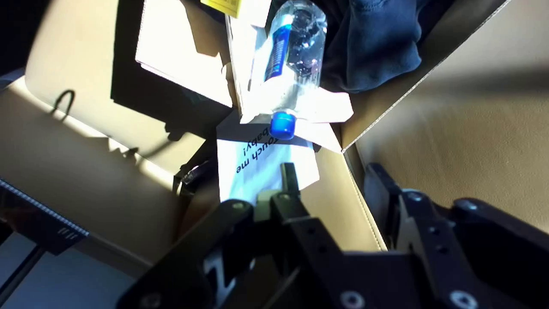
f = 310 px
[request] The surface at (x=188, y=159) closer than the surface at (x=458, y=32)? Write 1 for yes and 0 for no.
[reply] 0
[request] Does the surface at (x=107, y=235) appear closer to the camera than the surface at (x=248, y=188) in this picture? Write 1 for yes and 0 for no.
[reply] 0
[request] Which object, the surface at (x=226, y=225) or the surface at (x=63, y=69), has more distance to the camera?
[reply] the surface at (x=63, y=69)
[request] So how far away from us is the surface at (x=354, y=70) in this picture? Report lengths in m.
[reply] about 0.385m
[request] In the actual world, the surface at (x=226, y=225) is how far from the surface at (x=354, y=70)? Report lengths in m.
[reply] about 0.326m
